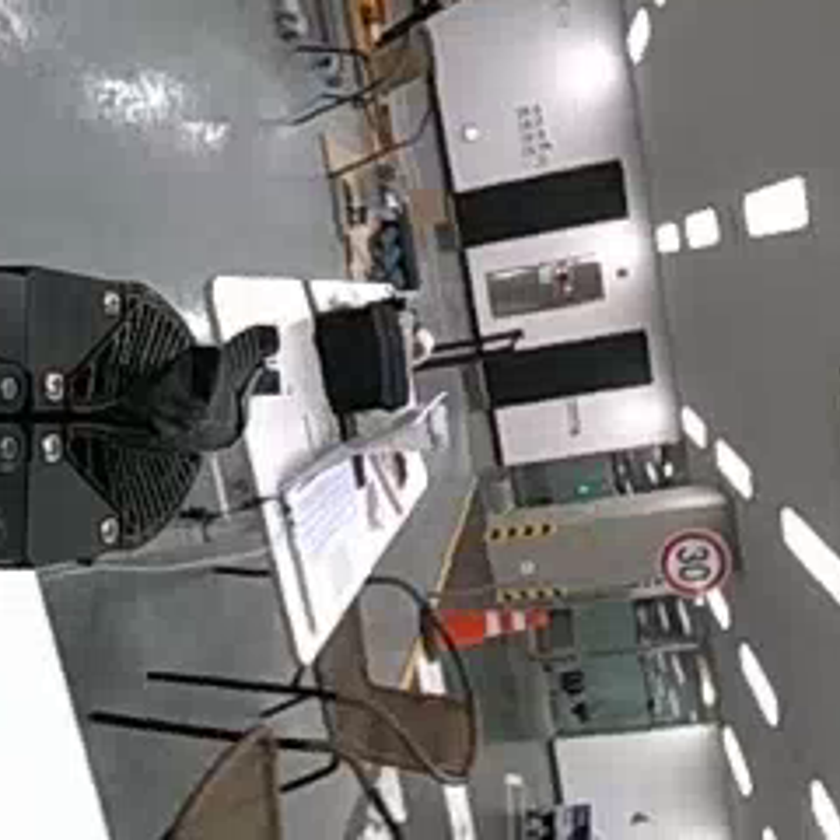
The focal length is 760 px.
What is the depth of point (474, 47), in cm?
812.6
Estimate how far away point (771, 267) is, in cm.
508.3
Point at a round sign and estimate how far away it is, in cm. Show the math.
Location: (694, 551)
Opposite edges: (663, 563), (729, 563)
Apparent size = 729 - 663 = 66 px
Actual size ≈ 44.2 cm
Distance from the camera = focal length * actual size / apparent size = 760 * 44.2 / 66 = 509.0 cm
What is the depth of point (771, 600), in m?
6.51
